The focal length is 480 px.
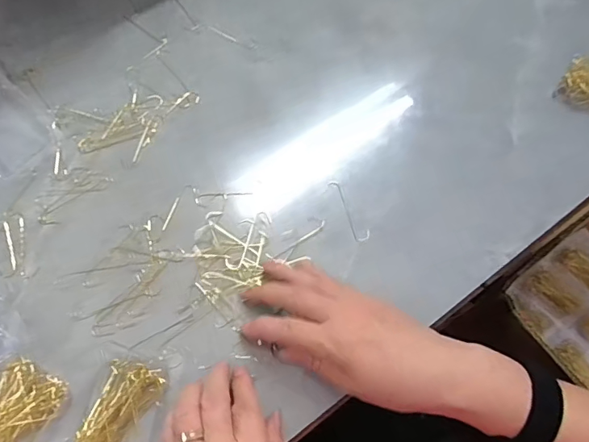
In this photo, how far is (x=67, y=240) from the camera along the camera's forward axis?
15.58 inches

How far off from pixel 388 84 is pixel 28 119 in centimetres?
35.0

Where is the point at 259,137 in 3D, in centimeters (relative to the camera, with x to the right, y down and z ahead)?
(-3.5, -7.7, 46.6)

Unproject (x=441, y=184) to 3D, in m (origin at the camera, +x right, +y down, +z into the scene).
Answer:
(0.134, -0.031, 0.455)

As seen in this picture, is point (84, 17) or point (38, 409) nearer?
point (38, 409)

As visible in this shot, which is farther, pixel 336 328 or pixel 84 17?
pixel 84 17

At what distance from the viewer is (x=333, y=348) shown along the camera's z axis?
324 mm

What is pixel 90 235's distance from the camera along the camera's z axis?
1.307 ft

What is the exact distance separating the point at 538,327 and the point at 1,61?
764mm

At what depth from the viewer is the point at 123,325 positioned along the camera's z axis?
14.29 inches

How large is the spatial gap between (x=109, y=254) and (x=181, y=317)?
0.083 metres

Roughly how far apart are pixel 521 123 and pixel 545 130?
2.2cm

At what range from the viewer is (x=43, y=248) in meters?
0.391

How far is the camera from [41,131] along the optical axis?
43.9 centimetres

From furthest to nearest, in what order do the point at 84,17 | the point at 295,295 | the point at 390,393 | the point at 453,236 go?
the point at 84,17 > the point at 453,236 > the point at 295,295 > the point at 390,393

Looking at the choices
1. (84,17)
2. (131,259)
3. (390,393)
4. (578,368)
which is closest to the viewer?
(390,393)

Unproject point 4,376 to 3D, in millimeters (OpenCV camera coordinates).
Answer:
(-209, 112, 325)

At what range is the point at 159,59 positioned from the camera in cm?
49.4

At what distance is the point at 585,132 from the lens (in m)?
0.492

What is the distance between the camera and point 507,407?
0.995 feet

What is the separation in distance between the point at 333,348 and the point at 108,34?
1.319 feet

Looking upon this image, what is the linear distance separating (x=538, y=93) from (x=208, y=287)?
39.2 cm

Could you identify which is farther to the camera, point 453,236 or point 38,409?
point 453,236
